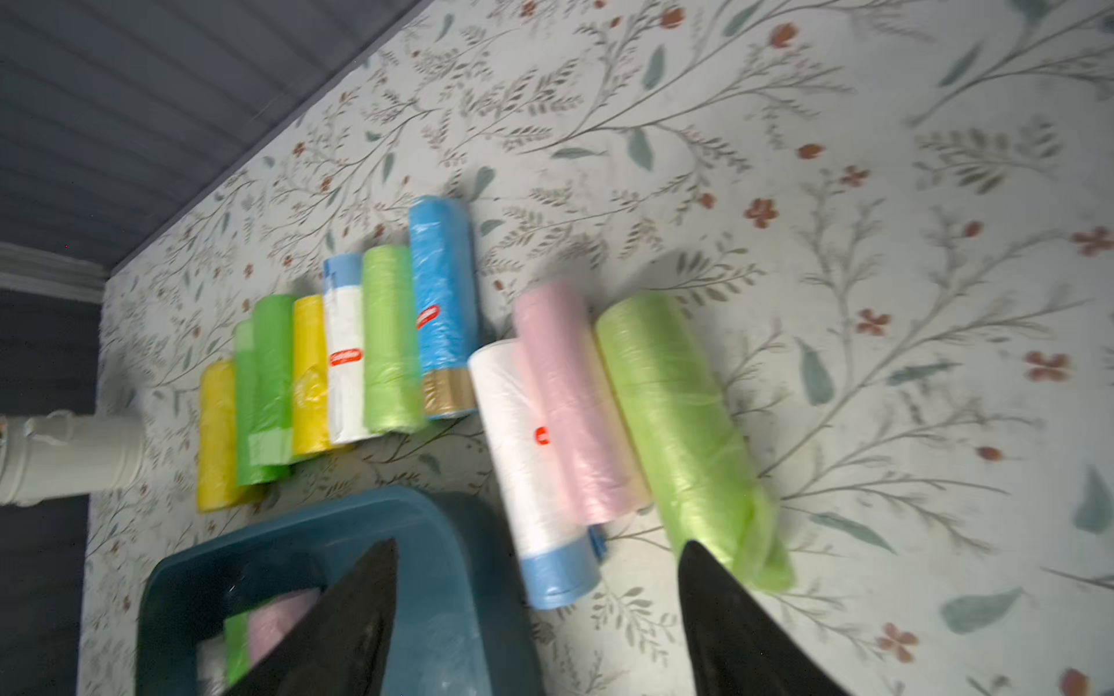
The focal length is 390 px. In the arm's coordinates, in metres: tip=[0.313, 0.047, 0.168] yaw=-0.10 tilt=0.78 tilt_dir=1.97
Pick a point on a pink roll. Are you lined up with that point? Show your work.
Pink roll: pixel (601, 472)
Spot straight below the gripper: (638, 496)
Offset right in the picture ≈ -0.018 m
Offset up in the picture ≈ 0.010 m
Picture right, in the arm's axes = (cos(yaw), sin(yaw)) = (cos(-0.10), sin(-0.10)) = (0.995, -0.100)
Picture up, in the arm's axes = (-sin(yaw), cos(yaw)) = (0.100, 0.995)
Move = offset right × picture right + offset up × picture up = -0.018 × (0.995, -0.100) + 0.010 × (0.100, 0.995) = (-0.017, 0.012) m
Target = tip + move = (0.313, 0.047) + (-0.017, 0.012) = (0.296, 0.059) m
Length of the move = √((-0.017)² + 0.012²) = 0.021 m
Lined up (within 0.02 m)? 0.021 ≥ 0.02, so no
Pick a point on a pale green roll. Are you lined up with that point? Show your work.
Pale green roll: pixel (272, 317)
Spot straight below the gripper: (638, 496)
Offset right in the picture ≈ -0.332 m
Offset up in the picture ≈ 0.123 m
Picture right, in the arm's axes = (cos(yaw), sin(yaw)) = (cos(-0.10), sin(-0.10)) = (0.995, -0.100)
Picture up, in the arm's axes = (-sin(yaw), cos(yaw)) = (0.100, 0.995)
Move = offset right × picture right + offset up × picture up = -0.332 × (0.995, -0.100) + 0.123 × (0.100, 0.995) = (-0.318, 0.156) m
Target = tip + move = (0.313, 0.047) + (-0.318, 0.156) = (-0.005, 0.203) m
Length of the move = √((-0.318)² + 0.156²) = 0.354 m
Lined up (within 0.02 m)? 0.354 ≥ 0.02, so no
